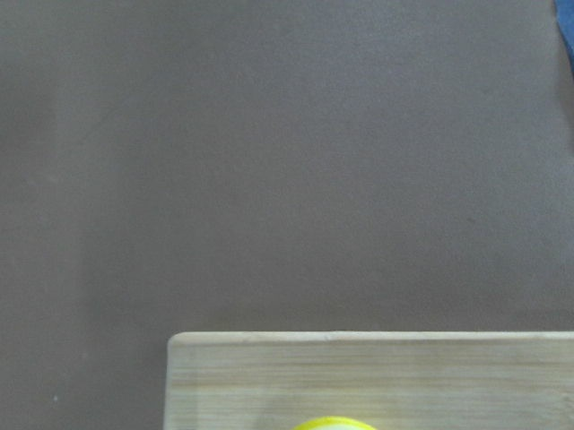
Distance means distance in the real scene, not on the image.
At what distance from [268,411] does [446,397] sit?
2.78 inches

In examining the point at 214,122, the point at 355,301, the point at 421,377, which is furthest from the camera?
the point at 214,122

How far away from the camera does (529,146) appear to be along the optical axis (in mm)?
194

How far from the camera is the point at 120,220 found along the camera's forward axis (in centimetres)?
20.1

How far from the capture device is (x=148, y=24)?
0.220 m

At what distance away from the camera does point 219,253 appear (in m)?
0.195

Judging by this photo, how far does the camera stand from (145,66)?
0.706ft

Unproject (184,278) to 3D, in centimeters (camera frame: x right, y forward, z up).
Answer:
(-4.8, 19.4, -3.0)

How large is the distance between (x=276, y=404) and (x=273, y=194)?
3.60 inches

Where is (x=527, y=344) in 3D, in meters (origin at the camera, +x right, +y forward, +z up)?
(0.096, 0.165, -0.052)

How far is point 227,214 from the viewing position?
0.198 metres

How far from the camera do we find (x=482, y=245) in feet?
0.615

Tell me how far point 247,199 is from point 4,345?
5.23 inches

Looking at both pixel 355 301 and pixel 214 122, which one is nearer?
pixel 355 301

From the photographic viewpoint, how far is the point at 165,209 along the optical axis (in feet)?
0.658

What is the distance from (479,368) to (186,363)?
0.119m

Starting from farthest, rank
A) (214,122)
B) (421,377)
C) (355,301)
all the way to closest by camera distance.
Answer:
(214,122) > (355,301) > (421,377)

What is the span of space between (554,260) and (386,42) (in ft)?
0.426

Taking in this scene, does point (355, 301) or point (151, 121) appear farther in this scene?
point (151, 121)

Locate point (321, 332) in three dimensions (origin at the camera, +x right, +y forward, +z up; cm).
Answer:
(1.4, 17.8, -5.1)

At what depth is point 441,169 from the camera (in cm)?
19.5

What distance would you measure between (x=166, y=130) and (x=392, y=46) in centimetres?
12.1
